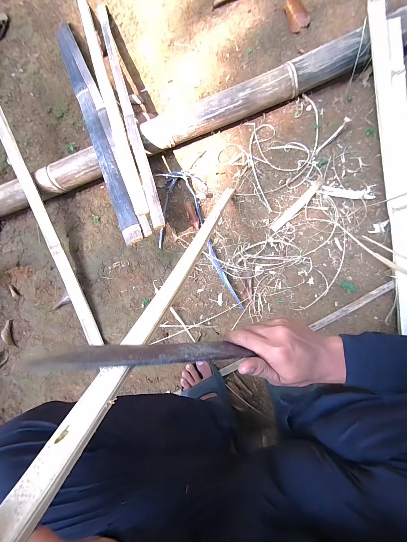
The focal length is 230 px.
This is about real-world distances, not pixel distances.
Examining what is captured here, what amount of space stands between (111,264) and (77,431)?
1.824 ft

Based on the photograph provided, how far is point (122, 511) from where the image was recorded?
0.854ft

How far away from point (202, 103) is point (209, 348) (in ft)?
2.07

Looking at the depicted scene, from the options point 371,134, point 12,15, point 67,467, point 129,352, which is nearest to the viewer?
point 67,467

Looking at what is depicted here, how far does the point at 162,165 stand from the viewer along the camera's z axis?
0.69m

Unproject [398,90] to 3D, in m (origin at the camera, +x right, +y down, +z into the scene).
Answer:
(0.468, -0.432, 0.551)

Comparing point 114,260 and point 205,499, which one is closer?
point 205,499

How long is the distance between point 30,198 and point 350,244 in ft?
2.96

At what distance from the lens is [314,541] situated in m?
0.23

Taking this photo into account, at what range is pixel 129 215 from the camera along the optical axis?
548 millimetres

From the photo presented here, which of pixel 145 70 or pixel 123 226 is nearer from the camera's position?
pixel 123 226

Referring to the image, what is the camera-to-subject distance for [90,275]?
2.273 feet

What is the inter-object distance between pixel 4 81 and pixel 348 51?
1112 mm

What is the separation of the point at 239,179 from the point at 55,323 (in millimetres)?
697

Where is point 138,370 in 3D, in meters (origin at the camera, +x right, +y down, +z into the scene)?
(-0.187, 0.285, 0.661)

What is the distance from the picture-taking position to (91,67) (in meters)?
0.71

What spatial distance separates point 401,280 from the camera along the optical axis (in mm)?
557

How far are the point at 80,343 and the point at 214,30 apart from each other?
105.2 centimetres

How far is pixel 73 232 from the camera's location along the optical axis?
2.345 ft

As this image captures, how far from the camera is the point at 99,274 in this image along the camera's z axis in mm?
690

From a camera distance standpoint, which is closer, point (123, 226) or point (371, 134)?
point (123, 226)

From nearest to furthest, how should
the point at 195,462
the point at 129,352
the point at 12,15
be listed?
the point at 129,352
the point at 195,462
the point at 12,15

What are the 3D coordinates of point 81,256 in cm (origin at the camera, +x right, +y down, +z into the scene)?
(-37.0, -4.4, 69.7)
